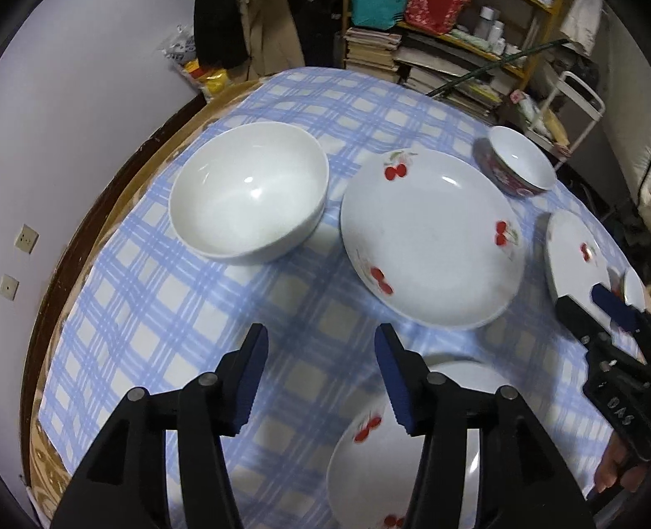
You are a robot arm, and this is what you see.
the blue checked tablecloth at (159, 325) depth estimate	20.1 cm
more remote of the cherry-printed plate at (367, 458) and the spot at (366, 125)	the spot at (366, 125)
Distance (the red-sided bowl at (516, 165), the large cherry plate at (428, 238))	21.7 cm
closer to camera (the plain white bowl at (249, 201) vs the spot at (309, 358))	the spot at (309, 358)
depth reading for the large cherry plate at (428, 238)	23.6 cm
the red-sided bowl at (516, 165) camera range	27.7 cm
